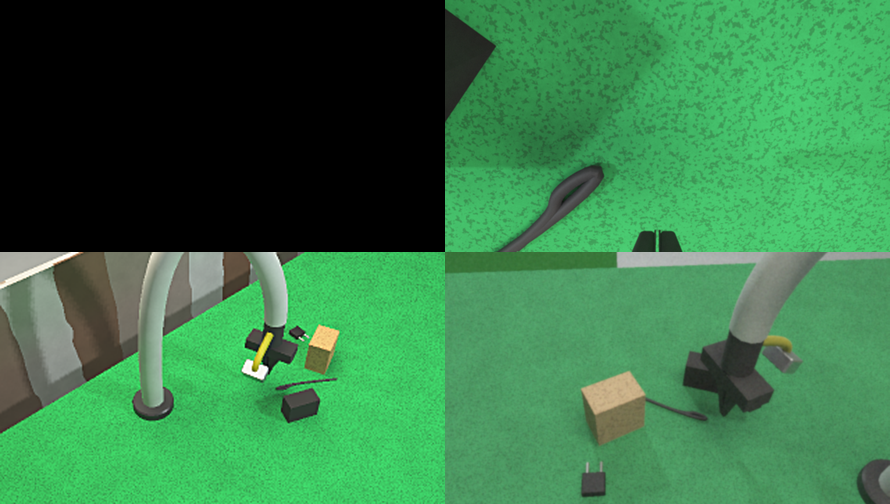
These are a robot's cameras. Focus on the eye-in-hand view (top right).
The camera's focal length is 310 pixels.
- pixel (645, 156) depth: 13.7 centimeters
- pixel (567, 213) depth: 14.4 centimeters
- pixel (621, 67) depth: 11.8 centimeters
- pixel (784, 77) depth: 12.3 centimeters
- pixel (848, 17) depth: 11.3 centimeters
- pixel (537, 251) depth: 16.2 centimeters
